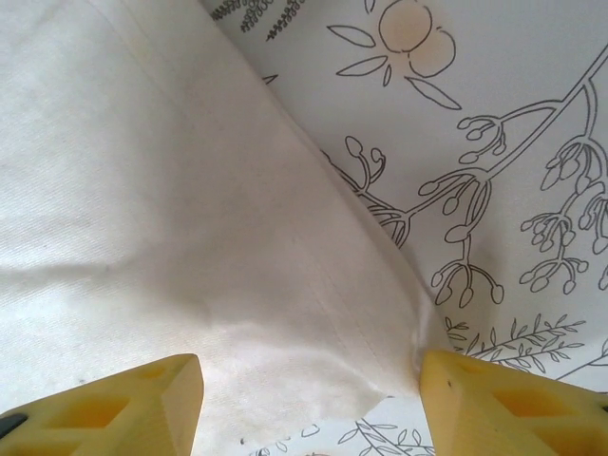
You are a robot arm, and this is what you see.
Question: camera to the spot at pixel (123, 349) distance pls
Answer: Approximately 114 mm.

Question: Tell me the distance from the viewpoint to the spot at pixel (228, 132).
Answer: Depth: 87 mm.

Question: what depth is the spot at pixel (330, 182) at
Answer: 88 mm, roughly.

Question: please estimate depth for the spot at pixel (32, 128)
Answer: The camera is 94 mm from the spot at pixel (32, 128).

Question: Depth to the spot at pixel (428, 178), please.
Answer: 85 mm, roughly.

